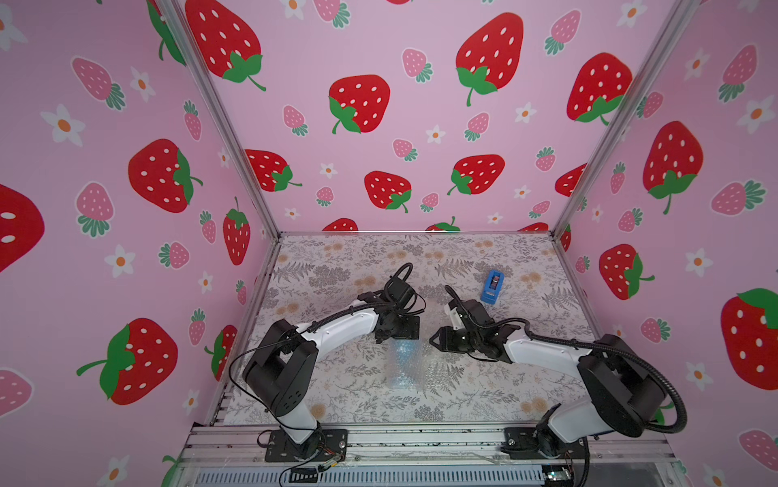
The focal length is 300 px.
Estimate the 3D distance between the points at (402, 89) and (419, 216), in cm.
47.7
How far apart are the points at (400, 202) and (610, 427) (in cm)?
91.5
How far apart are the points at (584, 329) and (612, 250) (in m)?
0.268
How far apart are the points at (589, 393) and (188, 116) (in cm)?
108.4
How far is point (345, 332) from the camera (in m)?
0.556
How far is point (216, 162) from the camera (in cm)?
90.8
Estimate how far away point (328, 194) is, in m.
1.129
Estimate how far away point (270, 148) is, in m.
0.995
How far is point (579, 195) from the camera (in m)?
1.104
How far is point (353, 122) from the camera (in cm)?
92.2
